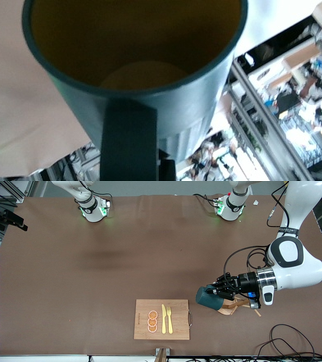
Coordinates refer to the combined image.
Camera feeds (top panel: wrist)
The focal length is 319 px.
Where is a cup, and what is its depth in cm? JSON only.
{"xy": [167, 107], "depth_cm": 10.5}
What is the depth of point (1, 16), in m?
0.564
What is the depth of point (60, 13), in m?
0.140
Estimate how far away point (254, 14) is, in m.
1.197
